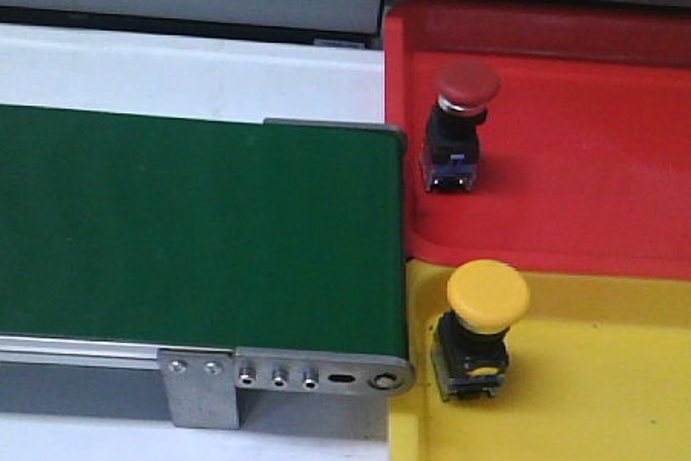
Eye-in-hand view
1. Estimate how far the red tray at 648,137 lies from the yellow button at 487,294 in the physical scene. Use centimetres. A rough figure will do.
Approximately 26 cm.
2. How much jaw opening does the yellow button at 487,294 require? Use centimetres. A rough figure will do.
Approximately 4 cm.
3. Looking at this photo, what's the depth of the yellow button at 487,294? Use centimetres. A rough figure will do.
Approximately 34 cm.
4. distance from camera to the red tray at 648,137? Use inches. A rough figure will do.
Approximately 21 in.
